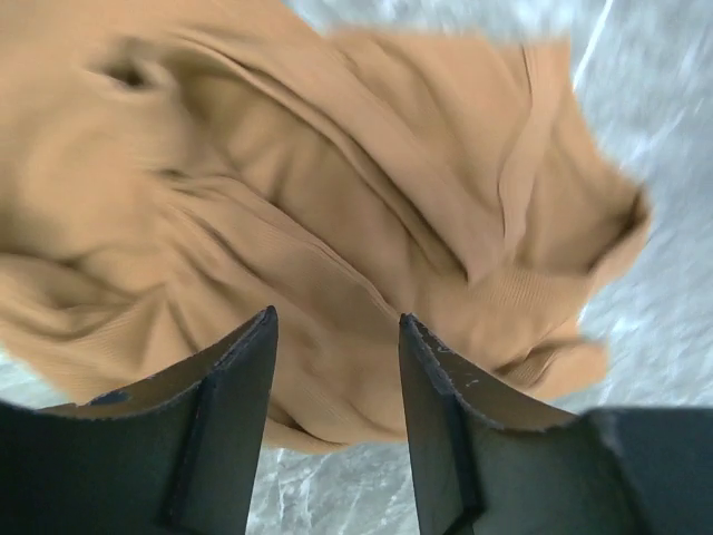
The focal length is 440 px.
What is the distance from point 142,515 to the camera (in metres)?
0.06

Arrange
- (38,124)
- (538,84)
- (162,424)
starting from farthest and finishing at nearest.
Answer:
1. (538,84)
2. (38,124)
3. (162,424)

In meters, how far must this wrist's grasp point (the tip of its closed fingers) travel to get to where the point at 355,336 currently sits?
0.05

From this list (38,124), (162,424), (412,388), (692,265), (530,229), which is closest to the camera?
(162,424)

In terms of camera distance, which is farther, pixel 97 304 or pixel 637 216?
pixel 637 216

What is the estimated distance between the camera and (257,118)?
17.7 cm

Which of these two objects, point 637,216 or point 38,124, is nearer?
point 38,124

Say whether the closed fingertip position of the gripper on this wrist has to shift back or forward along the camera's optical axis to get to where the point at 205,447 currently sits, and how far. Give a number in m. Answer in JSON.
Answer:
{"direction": "back", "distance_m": 0.070}

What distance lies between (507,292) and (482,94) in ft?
0.32

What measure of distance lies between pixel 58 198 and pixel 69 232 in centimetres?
1.4

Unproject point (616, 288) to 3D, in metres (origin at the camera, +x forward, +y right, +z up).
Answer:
(0.280, 0.169, -0.011)

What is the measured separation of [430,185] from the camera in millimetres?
190

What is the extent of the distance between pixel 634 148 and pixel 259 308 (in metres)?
0.24

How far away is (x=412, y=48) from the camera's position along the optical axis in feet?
0.60

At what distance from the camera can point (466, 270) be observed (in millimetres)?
201

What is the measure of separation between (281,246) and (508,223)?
0.11 metres

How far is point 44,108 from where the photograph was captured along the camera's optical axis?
0.16 meters

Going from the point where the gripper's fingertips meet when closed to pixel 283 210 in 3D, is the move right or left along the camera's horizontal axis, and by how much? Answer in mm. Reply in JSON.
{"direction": "left", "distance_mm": 25}

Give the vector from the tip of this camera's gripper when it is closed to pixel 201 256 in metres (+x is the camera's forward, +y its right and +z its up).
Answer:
(0.022, -0.055, 0.023)

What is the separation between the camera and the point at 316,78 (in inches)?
6.65

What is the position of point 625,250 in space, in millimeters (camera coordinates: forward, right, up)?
(234, 147, 11)

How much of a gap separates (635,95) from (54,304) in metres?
0.31

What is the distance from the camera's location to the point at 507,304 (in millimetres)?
222

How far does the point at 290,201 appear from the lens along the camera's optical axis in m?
0.19

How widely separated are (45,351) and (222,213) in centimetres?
8.9

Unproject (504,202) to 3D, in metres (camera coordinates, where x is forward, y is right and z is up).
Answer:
(0.203, 0.069, 0.032)

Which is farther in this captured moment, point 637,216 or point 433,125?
point 637,216
